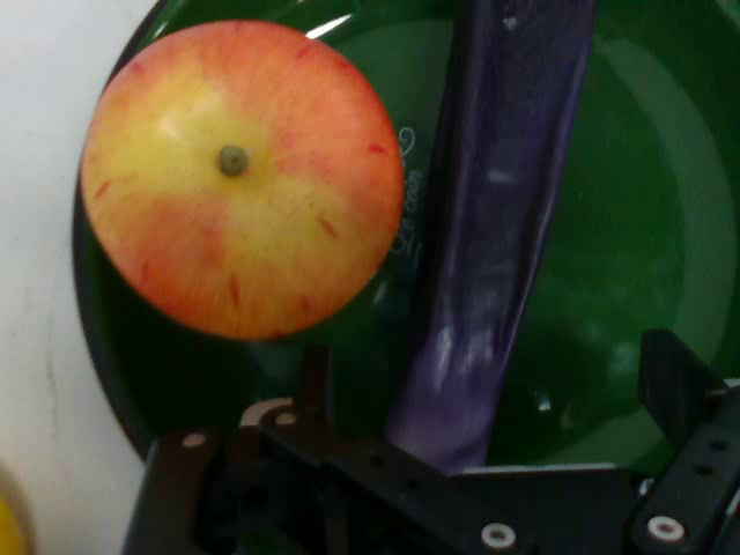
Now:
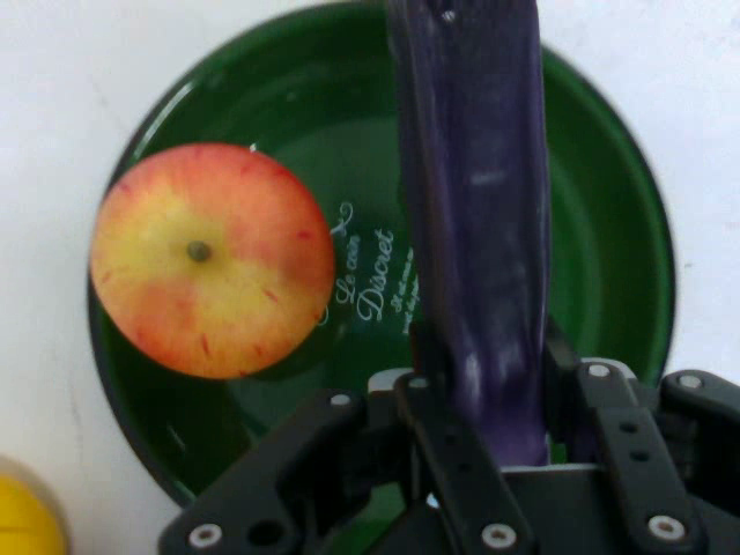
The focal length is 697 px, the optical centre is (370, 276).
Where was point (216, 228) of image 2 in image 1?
[260, 130]
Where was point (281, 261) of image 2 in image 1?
[345, 183]
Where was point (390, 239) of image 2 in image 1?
hidden
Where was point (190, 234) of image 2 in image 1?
[223, 135]
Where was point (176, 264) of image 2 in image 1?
[201, 176]
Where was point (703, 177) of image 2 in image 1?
out of view
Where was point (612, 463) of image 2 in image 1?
on the gripper
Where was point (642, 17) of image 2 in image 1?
out of view
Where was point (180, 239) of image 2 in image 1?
[210, 142]
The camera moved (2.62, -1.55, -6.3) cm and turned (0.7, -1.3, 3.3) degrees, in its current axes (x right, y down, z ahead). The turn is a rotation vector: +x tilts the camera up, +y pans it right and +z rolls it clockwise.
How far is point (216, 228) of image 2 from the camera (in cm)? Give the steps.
Match in image 1: (260, 130)
Lens distortion: small
Corrected for the turn = (260, 130) rotated by (-0.7, 1.3, -3.3) degrees = (268, 145)
Parallax in y = 145 - 228 = -83 px
Pixels from centre = 145 - 276 = -131 px
Depth = (focal length * move down - pixels from centre * move ahead) / parallax = (697 * (-1.55) - (-131) * (-6.3)) / (-83) = (-1080.35 - 825.3) / (-83) = -1905.65 / (-83) = 23.0 cm
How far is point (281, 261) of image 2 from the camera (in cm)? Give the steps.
Match in image 1: (345, 183)
Lens distortion: small
Corrected for the turn = (345, 183) rotated by (-0.7, 1.3, -3.3) degrees = (356, 193)
Parallax in x = 356 - 281 = 75 px
Pixels from centre = 356 - 370 = -14 px
Depth = (focal length * move right - pixels from centre * move ahead) / parallax = (697 * 2.62 - (-14) * (-6.3)) / 75 = (1826.14 - 88.2) / 75 = 1737.94 / 75 = 23.2 cm
